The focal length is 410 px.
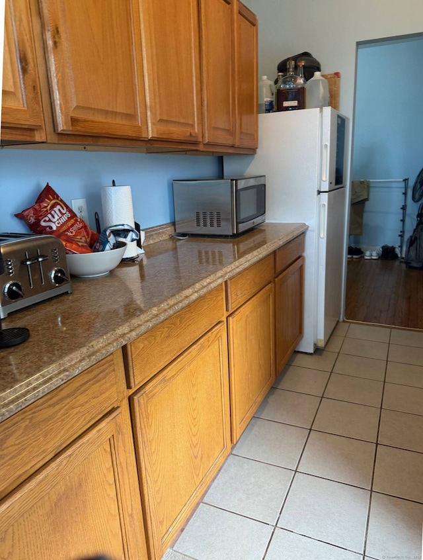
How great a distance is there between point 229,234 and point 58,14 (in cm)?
119

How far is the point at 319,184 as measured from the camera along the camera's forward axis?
7.95 ft

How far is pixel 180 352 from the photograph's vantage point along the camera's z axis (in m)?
1.25

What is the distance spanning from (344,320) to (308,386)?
1089 mm

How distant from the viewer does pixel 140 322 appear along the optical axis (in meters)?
1.01

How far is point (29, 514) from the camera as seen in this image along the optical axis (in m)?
0.77

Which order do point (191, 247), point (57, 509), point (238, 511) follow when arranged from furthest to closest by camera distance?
point (191, 247)
point (238, 511)
point (57, 509)

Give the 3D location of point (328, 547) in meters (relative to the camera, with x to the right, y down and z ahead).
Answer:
(0.39, 0.89, 1.35)

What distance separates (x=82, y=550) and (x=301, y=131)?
222 cm

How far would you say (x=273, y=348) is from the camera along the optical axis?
6.88ft

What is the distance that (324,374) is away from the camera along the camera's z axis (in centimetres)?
243

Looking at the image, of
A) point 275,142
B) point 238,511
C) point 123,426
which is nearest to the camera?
point 123,426

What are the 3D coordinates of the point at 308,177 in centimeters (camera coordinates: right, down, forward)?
(58, -61, 241)

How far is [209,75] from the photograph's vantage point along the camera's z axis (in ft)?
6.05

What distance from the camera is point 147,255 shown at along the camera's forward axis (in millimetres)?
1755

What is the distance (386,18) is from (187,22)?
168 cm

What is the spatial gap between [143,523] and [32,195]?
1.10m

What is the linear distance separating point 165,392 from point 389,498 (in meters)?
1.01

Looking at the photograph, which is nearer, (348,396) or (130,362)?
(130,362)

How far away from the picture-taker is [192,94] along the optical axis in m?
1.73

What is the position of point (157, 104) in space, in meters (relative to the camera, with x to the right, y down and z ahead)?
(-0.20, -0.65, 1.51)

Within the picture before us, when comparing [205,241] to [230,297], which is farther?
[205,241]

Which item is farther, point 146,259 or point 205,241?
point 205,241
